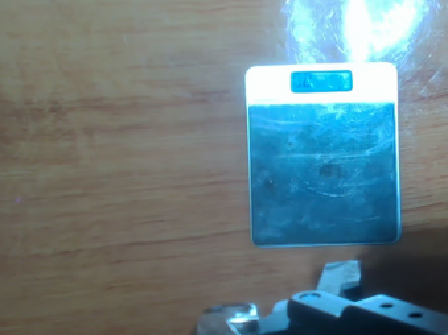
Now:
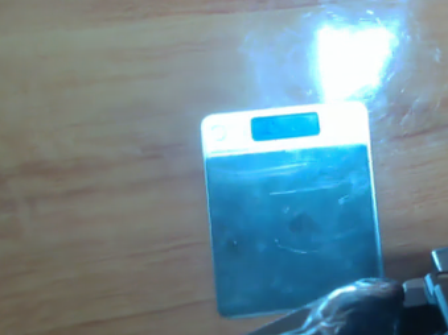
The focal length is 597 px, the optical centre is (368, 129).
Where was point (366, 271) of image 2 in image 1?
[386, 216]
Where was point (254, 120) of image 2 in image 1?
[293, 74]
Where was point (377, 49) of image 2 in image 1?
[409, 15]
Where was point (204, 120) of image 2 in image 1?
[248, 71]
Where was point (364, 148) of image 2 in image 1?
[391, 106]
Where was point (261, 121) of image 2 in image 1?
[299, 75]
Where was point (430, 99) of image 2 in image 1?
out of view
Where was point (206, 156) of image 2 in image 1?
[249, 103]
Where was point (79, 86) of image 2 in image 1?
[136, 32]
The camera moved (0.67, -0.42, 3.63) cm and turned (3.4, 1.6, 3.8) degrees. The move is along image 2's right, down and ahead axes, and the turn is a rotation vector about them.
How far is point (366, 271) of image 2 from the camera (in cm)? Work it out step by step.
In image 1: (386, 216)
Lens distortion: small
Without the rotation = (386, 216) rotated by (-3.4, -1.6, -3.8) degrees = (376, 252)
Disparity in y = 252 - 271 = -19 px
Pixels from centre = 252 - 129 = 123 px
Depth = (focal length * move down - pixels from centre * move ahead) / disparity = (597 * (-0.42) - 123 * 3.63) / (-19) = (-250.74 - 446.49) / (-19) = -697.23 / (-19) = 36.7 cm
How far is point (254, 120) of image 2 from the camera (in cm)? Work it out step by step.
In image 1: (293, 74)
Lens distortion: small
Without the rotation = (293, 74) rotated by (-3.4, -1.6, -3.8) degrees = (274, 115)
Disparity in x = 274 - 254 = 20 px
Pixels from centre = 274 - 368 = -94 px
Depth = (focal length * move right - pixels from centre * move ahead) / disparity = (597 * 0.67 - (-94) * 3.63) / 20 = (399.99 - (-341.22)) / 20 = 741.21 / 20 = 37.1 cm
